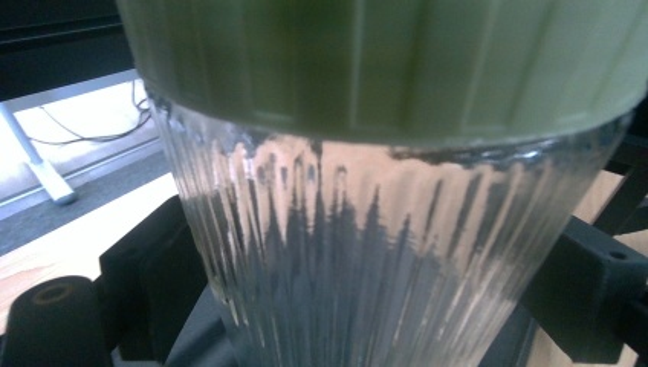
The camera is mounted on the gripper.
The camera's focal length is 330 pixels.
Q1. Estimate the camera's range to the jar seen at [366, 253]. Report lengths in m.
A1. 0.051 metres

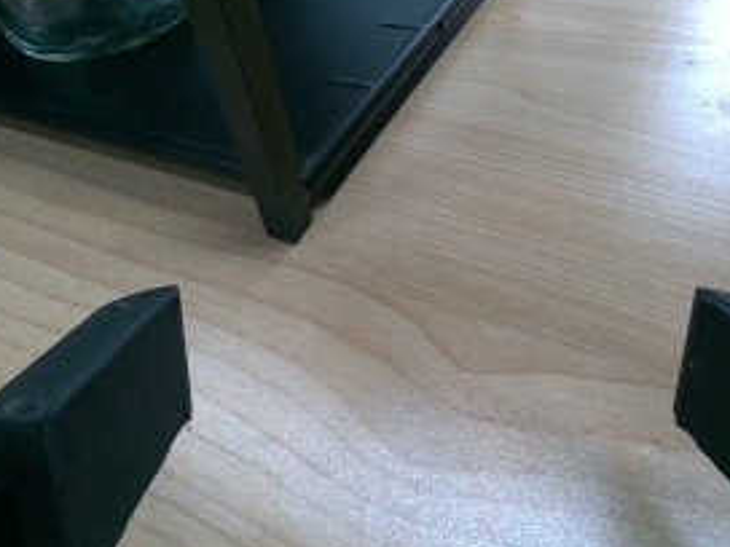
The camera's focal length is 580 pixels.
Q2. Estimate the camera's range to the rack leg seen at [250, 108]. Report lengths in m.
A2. 0.132 metres

